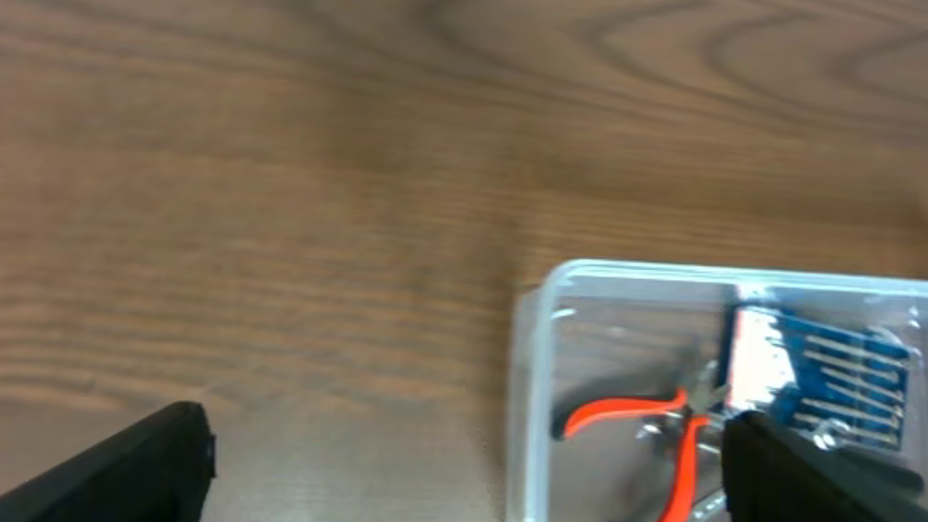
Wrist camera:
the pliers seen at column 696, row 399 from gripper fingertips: 11 inches
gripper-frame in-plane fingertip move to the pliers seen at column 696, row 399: 5 inches right, 6 inches down
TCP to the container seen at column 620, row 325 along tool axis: 9 inches
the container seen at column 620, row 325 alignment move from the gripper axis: 4 inches right, 5 inches down
